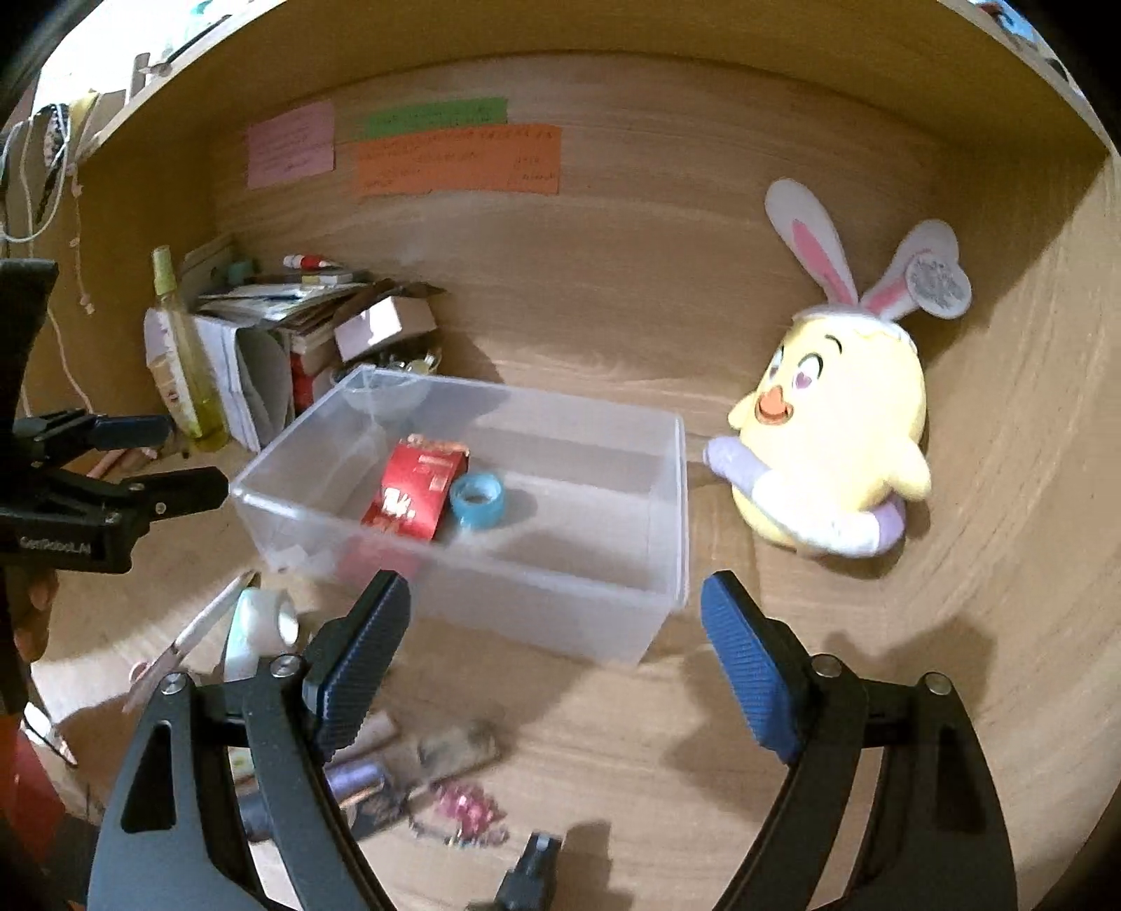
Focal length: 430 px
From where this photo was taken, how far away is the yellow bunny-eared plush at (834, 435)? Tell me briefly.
It's 219 mm away.
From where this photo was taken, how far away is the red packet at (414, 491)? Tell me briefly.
It's 296 mm away.
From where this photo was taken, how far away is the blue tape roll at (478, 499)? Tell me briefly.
It's 311 mm away.
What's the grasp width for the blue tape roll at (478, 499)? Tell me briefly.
That'd be about 39 mm.
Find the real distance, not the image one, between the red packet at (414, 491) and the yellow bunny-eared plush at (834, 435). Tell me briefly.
roughly 280 mm
